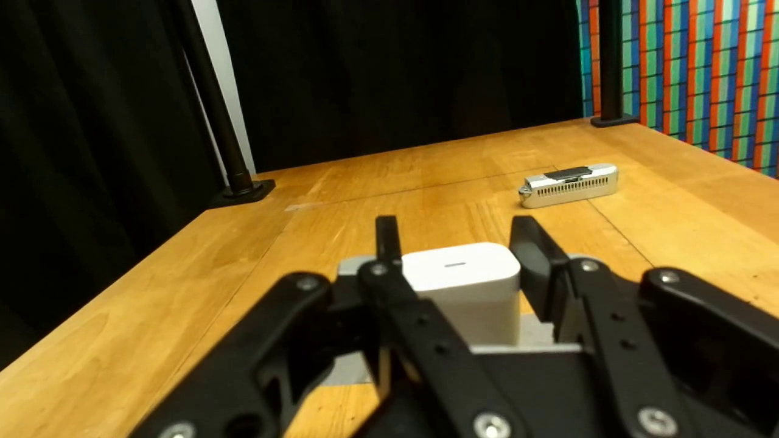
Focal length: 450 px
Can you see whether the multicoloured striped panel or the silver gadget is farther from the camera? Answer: The multicoloured striped panel.
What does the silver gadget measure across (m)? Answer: Approximately 0.030m.
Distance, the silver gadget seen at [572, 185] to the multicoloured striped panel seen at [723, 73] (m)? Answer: Approximately 0.646m.
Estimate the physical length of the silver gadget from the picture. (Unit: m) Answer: Approximately 0.090m.
